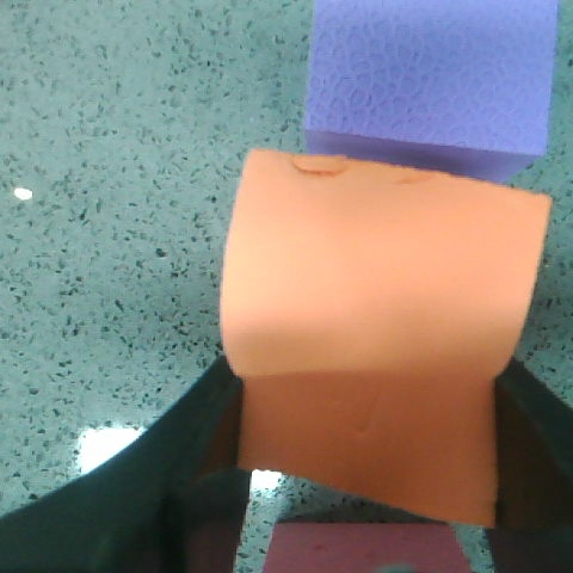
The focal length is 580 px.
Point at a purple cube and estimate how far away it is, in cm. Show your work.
Pixel: (427, 84)
Endpoints: (311, 72), (550, 92)
Size in the image = √((550 - 311)² + (92 - 72)²) = 240 px
Physical size ≈ 5.9 cm
Distance = focal length · physical size / size in the image = 580 · 5.9 / 240 = 14.3 cm
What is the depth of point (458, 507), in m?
0.10
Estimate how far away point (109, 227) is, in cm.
19.8
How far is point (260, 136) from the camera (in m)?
0.20
